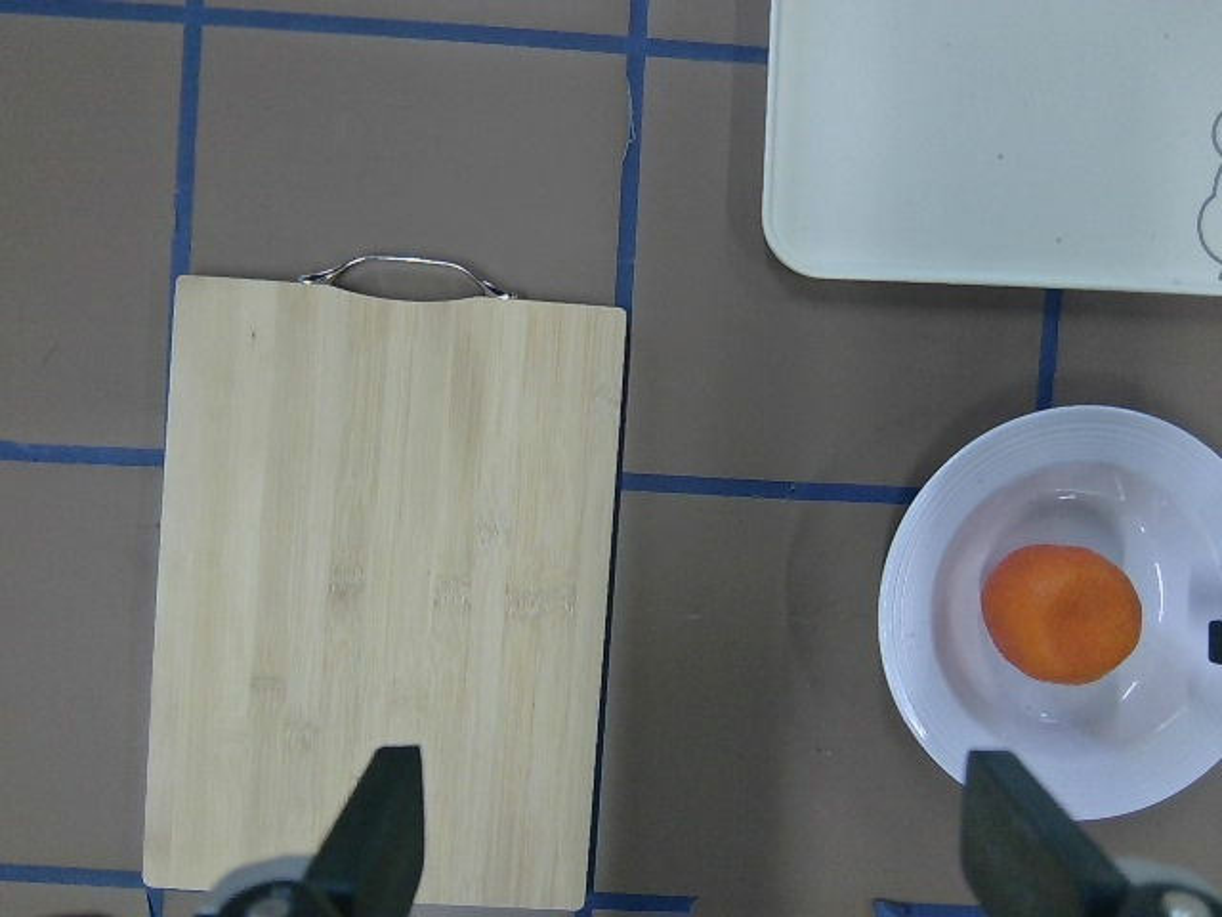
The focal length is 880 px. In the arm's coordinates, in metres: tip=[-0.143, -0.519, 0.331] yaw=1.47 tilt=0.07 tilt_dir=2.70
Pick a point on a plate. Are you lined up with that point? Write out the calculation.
Plate: pixel (1114, 482)
Going straight down, the gripper lands at: (624, 541)
Gap right in the picture ≈ 0.271 m
Gap up in the picture ≈ 0.031 m
Picture right, in the arm's axes = (cos(yaw), sin(yaw)) = (cos(1.47), sin(1.47)) = (0.101, 0.995)
Picture up, in the arm's axes = (-sin(yaw), cos(yaw)) = (-0.995, 0.101)
Move = gap right · picture right + gap up · picture up = 0.271 · (0.101, 0.995) + 0.031 · (-0.995, 0.101) = (-0.003, 0.273) m
New position = tip + move = (-0.143, -0.519) + (-0.003, 0.273) = (-0.146, -0.246) m
Length of the move = √((-0.003)² + 0.273²) = 0.273 m
Lined up (within 0.02 m)? 0.273 ≥ 0.02, so no
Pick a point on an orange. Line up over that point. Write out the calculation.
Orange: pixel (1062, 610)
Going straight down, the gripper lands at: (624, 541)
Gap right in the picture ≈ 0.216 m
Gap up in the picture ≈ -0.029 m
Picture right, in the arm's axes = (cos(yaw), sin(yaw)) = (cos(1.47), sin(1.47)) = (0.101, 0.995)
Picture up, in the arm's axes = (-sin(yaw), cos(yaw)) = (-0.995, 0.101)
Move = gap right · picture right + gap up · picture up = 0.216 · (0.101, 0.995) + (-0.029) · (-0.995, 0.101) = (0.051, 0.212) m
New position = tip + move = (-0.143, -0.519) + (0.051, 0.212) = (-0.092, -0.307) m
Length of the move = √(0.051² + 0.212²) = 0.218 m
Lined up before the move (within 0.02 m)? 0.218 ≥ 0.02, so no
